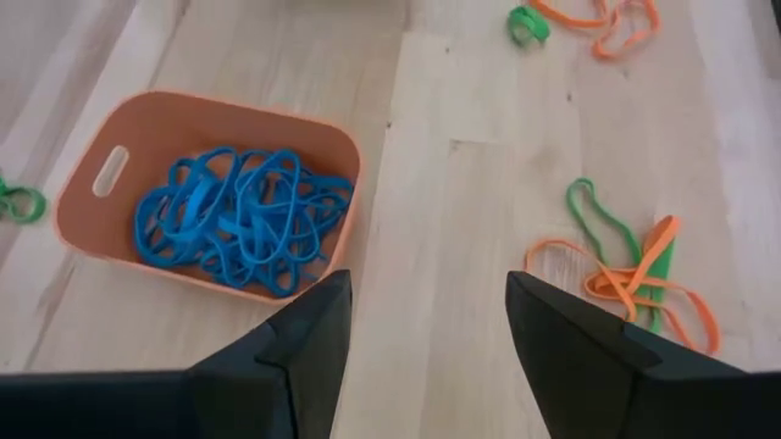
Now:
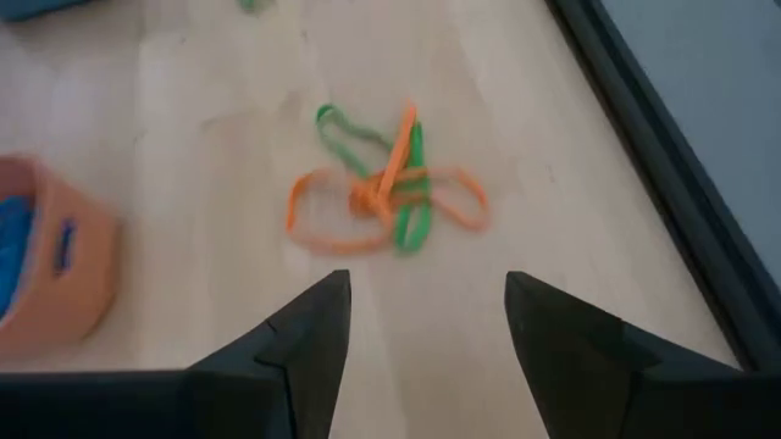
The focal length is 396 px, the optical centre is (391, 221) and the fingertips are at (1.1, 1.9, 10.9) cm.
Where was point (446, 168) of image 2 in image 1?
[683, 287]
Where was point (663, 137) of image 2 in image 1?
out of view
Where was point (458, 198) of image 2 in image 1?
[687, 318]
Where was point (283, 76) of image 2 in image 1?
[541, 128]
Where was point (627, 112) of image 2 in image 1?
out of view
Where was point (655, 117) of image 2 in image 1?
out of view
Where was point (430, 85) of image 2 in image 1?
[686, 201]
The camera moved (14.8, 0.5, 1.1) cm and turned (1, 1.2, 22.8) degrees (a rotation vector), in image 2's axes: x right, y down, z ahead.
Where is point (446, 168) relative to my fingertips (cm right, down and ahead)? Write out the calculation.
Same point in image 1: (683, 287)
Lens distortion: small
Without the rotation = (683, 287) rotated by (-1, -1.2, -22.8) degrees = (675, 178)
Disparity in x = 675 - 446 = 229 px
Pixels from centre = 675 - 391 = 284 px
Depth = (focal length * move right - pixels from centre * move ahead) / disparity = (396 * 14.8 - 284 * 1.1) / 229 = (5860.8 - 312.4) / 229 = 5548.4 / 229 = 24.2 cm
Right of the camera = (x - centre x) * depth / focal length = (446 - 391) * 24.2 / 396 = 3.4 cm
Down from the camera = (y - centre y) * depth / focal length = (168 - 221) * 24.2 / 396 = -3.2 cm
Offset = (right, down, depth) - fingertips = (3.4, -3.2, 24.2) - (1.1, 1.9, 10.9) = (2.3, -5.1, 13.3) cm
Between the fingers? no
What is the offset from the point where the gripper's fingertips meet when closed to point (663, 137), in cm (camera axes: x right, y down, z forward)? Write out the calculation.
Same point in image 1: out of view, so can't triangulate
Depth by eye ~ 20.7 cm
Right of the camera ~ 14.4 cm
Down from the camera ~ -4.4 cm
Offset = (right, down, depth) - fingertips = (14.4, -4.4, 20.7) - (1.1, 1.9, 10.9) = (13.3, -6.3, 9.8) cm
Between the fingers? no
